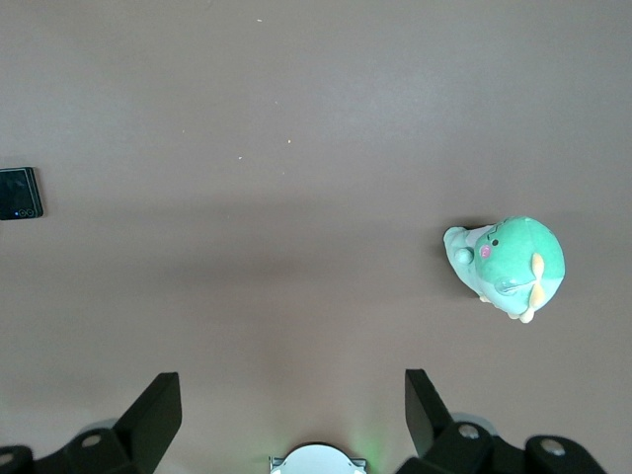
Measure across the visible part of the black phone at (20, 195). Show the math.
True size ~ 8.3 cm
Edge pixels: (18, 168), (22, 219)
Apparent size = sqrt((22 - 18)**2 + (219 - 168)**2) = 51 px
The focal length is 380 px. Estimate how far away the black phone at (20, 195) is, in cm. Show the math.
Distance = focal length * true size / apparent size = 380 * 8.3 / 51 = 61.8 cm
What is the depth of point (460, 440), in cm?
10.0
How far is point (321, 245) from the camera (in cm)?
63.6
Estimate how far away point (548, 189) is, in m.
0.59
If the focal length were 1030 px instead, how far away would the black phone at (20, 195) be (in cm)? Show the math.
Distance = focal length * true size / apparent size = 1030 * 8.3 / 51 = 167.6 cm
